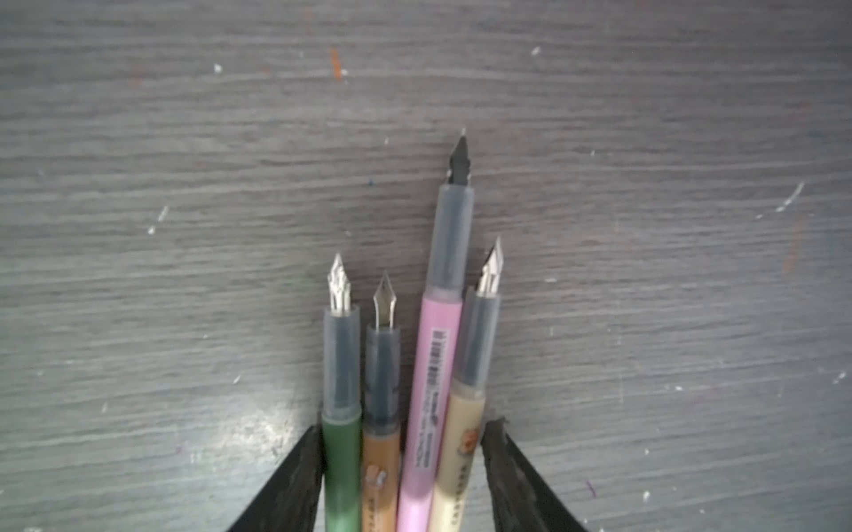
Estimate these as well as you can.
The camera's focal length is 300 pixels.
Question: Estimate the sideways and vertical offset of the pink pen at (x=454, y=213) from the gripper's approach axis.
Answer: 13 mm to the right, 65 mm up.

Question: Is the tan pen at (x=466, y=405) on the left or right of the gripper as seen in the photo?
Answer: Right.

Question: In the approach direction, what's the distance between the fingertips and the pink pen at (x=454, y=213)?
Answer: 13 mm.

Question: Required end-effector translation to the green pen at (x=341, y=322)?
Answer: 17 mm to the left, 40 mm up, 3 mm forward.

